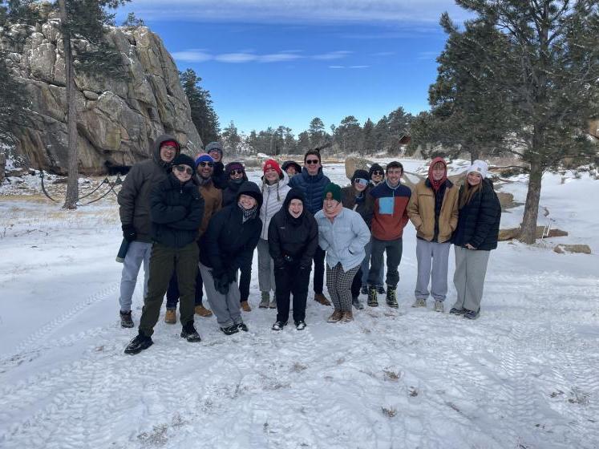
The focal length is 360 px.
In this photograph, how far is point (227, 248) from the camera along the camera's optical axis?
418 cm

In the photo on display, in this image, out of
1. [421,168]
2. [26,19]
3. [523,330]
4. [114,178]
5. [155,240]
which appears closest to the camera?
[155,240]

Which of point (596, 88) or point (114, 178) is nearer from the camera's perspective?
point (596, 88)

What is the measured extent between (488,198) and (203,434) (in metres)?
4.16

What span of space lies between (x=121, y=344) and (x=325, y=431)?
256 centimetres

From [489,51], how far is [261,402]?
1007 cm

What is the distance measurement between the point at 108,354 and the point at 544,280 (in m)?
7.30

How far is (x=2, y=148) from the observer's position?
56.6 feet

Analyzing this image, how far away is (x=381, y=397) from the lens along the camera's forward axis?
9.82 ft

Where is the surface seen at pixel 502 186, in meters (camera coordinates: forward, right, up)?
(18.34, 10.43, 1.96)

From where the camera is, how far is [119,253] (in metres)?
4.18

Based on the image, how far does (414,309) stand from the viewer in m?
5.07

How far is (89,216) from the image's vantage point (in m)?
12.8

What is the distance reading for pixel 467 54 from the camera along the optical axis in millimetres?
10906

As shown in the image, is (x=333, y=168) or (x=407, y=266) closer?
(x=407, y=266)

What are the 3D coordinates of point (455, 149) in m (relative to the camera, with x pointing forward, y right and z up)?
(12.73, 5.58, 2.67)

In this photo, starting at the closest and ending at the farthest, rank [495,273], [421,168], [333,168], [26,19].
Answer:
1. [495,273]
2. [26,19]
3. [421,168]
4. [333,168]

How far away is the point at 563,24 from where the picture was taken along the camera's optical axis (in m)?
8.56

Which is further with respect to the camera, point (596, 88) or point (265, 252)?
point (596, 88)

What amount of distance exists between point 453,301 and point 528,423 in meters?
2.77

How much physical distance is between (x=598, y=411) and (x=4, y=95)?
18203 millimetres

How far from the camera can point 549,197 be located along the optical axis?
1847 centimetres

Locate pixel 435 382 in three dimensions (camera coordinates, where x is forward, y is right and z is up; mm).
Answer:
(3260, 1238, -1446)
